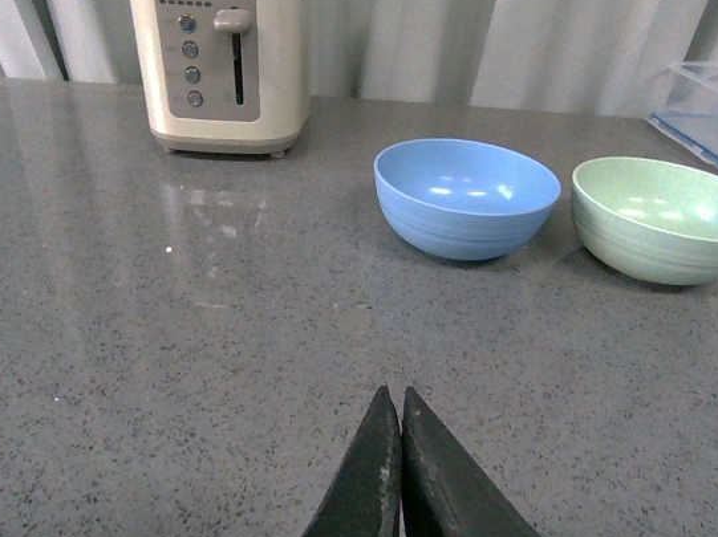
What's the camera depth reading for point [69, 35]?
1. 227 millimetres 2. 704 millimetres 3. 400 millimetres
2. 704 millimetres
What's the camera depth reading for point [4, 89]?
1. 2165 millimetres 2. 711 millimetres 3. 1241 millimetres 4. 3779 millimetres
2. 711 millimetres
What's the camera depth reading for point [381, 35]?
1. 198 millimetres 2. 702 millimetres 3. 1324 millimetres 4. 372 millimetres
2. 702 millimetres
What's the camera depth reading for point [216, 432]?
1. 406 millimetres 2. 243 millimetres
2. 243 millimetres
